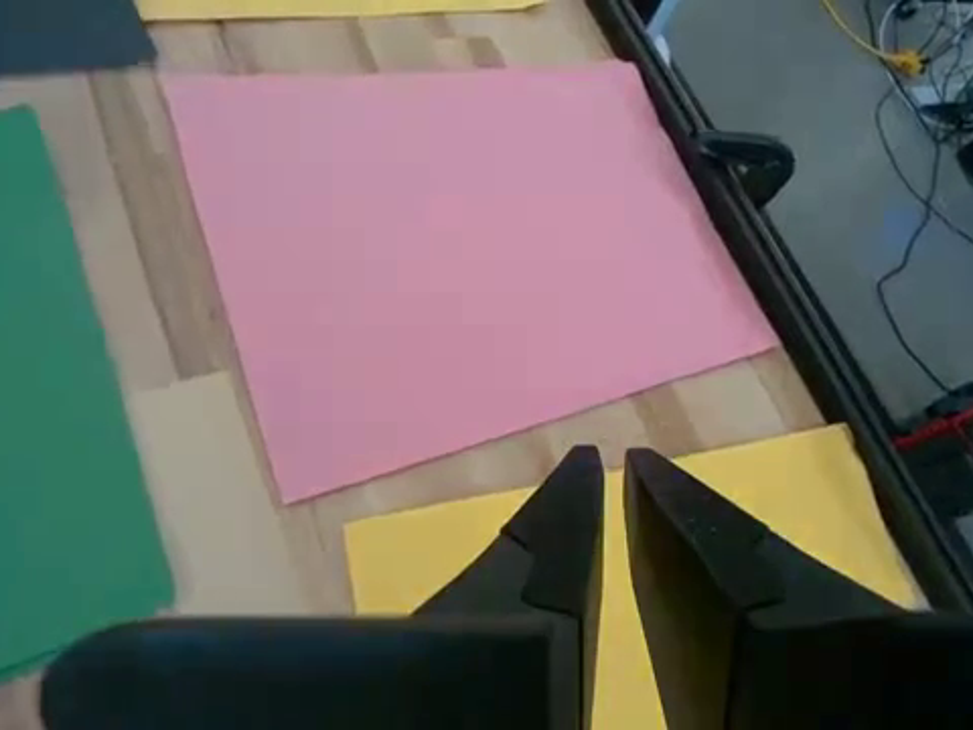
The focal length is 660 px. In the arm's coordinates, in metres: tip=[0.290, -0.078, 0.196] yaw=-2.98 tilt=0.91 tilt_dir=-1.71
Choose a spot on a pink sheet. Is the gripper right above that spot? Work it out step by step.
Pink sheet: at (481, 276)
Where the gripper would land: (409, 627)
Offset right in the image ≈ 0.019 m
Offset up in the image ≈ 0.180 m
Image right, in the arm's axes = (cos(yaw), sin(yaw)) = (cos(-2.98), sin(-2.98)) = (-0.987, -0.161)
Image up, in the arm's axes = (-sin(yaw), cos(yaw)) = (0.161, -0.987)
Move = offset right × image right + offset up × image up = 0.019 × (-0.987, -0.161) + 0.180 × (0.161, -0.987) = (0.010, -0.181) m
Goal = tip + move = (0.290, -0.078) + (0.010, -0.181) = (0.300, -0.259) m
Length of the move = √(0.010² + (-0.181)²) = 0.181 m
Lined up (within 0.02 m)? 0.181 ≥ 0.02, so no
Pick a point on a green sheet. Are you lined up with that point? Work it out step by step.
Green sheet: at (39, 564)
Where the gripper would land: (409, 627)
Offset right in the image ≈ -0.137 m
Offset up in the image ≈ 0.014 m
Image right, in the arm's axes = (cos(yaw), sin(yaw)) = (cos(-2.98), sin(-2.98)) = (-0.987, -0.161)
Image up, in the arm's axes = (-sin(yaw), cos(yaw)) = (0.161, -0.987)
Move = offset right × image right + offset up × image up = -0.137 × (-0.987, -0.161) + 0.014 × (0.161, -0.987) = (0.137, 0.008) m
Goal = tip + move = (0.290, -0.078) + (0.137, 0.008) = (0.427, -0.070) m
Length of the move = √(0.137² + 0.008²) = 0.137 m
Lined up (within 0.02 m)? 0.137 ≥ 0.02, so no
